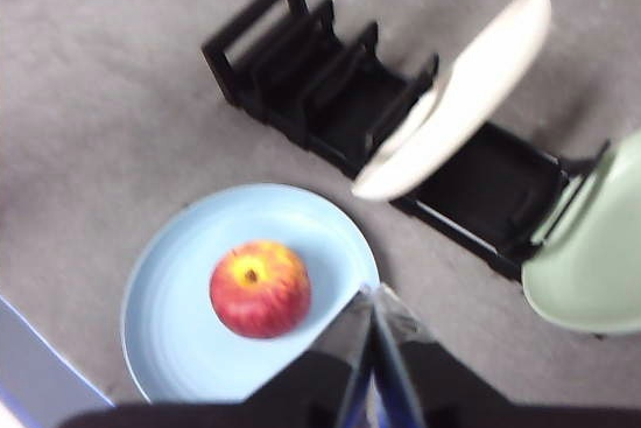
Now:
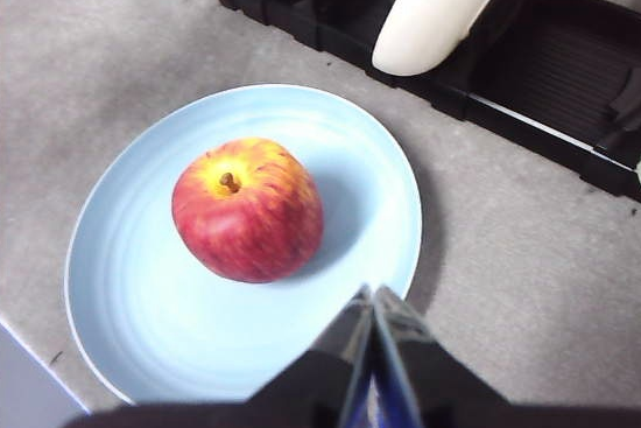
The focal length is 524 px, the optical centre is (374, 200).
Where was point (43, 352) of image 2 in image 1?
[99, 383]
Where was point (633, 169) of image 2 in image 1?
[520, 268]
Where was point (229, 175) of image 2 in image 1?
[251, 271]
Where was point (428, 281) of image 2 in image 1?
hidden
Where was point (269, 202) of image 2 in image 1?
[280, 292]
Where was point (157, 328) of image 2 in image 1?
[189, 368]
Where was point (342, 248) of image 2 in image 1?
[323, 312]
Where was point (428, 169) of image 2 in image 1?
[385, 253]
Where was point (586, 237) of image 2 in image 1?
[489, 309]
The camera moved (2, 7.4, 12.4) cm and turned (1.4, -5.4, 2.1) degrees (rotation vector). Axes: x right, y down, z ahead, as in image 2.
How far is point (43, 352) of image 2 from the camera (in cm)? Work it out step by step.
In image 1: (99, 383)
Lens distortion: small
With the camera's turn undone = (99, 383) rotated by (-1.4, 5.4, -2.1) degrees = (164, 398)
Shift in x = 164 - 43 = 121 px
Pixels from centre = 164 - 374 = -210 px
Depth = (focal length × move right - pixels from centre × move ahead) / shift = (524 × 2 - (-210) × 12.4) / 121 = (1048 - (-2604)) / 121 = 3652 / 121 = 30.2 cm
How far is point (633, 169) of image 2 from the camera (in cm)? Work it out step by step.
In image 1: (520, 268)
Lens distortion: small
With the camera's turn undone = (520, 268) rotated by (-1.4, 5.4, -2.1) degrees = (578, 277)
Shift in y = 277 - 169 = 108 px
Pixels from centre = 277 - 200 = 77 px
Depth = (focal length × move down - pixels from centre × move ahead) / shift = (524 × 7.4 - 77 × 12.4) / 108 = (3877.6 - 954.8) / 108 = 2922.8 / 108 = 27.1 cm
